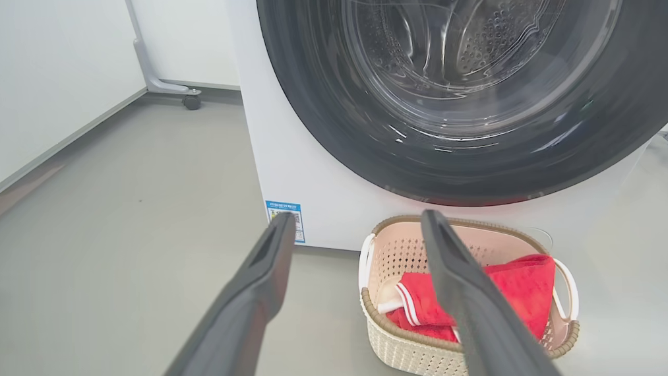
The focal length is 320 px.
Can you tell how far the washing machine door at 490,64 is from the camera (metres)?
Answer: 0.390 metres.
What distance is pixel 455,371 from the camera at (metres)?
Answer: Its depth is about 0.378 metres.
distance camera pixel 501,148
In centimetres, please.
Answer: It's roughly 38.7 centimetres from the lens.
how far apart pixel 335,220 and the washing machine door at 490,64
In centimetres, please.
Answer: 33.6 centimetres or so.
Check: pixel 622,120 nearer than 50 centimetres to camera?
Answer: Yep.
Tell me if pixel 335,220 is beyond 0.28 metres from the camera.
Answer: Yep.
